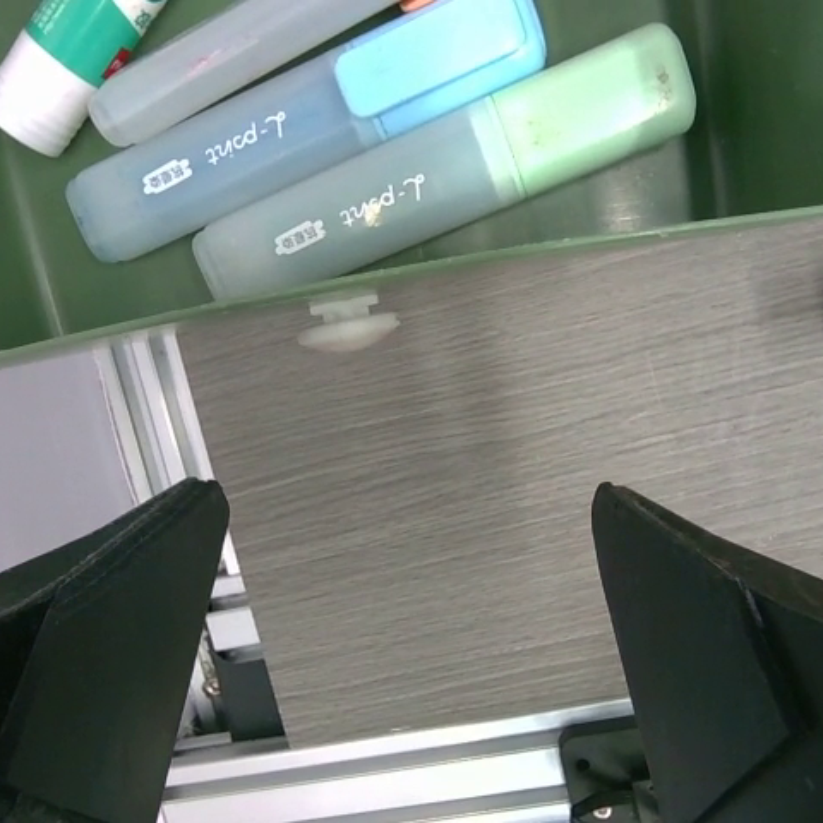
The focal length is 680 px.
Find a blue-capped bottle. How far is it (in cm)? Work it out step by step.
Location: (432, 60)
Endpoints: (286, 72), (330, 167)
Size in pixels = sqrt((330 - 286)^2 + (167 - 72)^2) = 105 px
Physical size ≈ 2.3 cm
Depth = focal length * physical size / size in pixels = 680 * 2.3 / 105 = 14.9 cm
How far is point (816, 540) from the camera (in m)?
0.301
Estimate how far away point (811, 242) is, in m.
0.287
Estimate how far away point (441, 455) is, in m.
0.319
